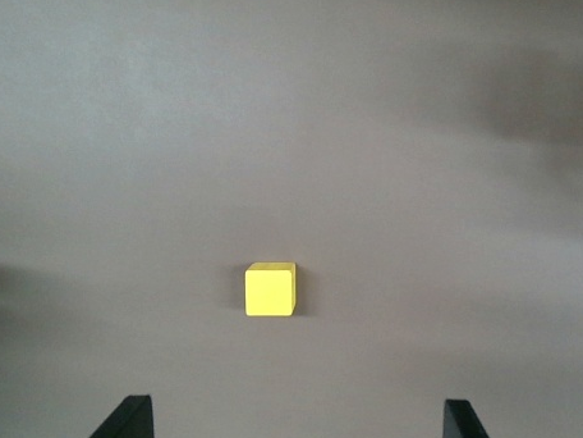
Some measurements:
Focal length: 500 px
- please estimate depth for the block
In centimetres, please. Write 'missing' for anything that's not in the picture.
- 53 cm
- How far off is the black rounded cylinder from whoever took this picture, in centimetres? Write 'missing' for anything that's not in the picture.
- missing
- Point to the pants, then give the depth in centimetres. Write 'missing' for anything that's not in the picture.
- missing
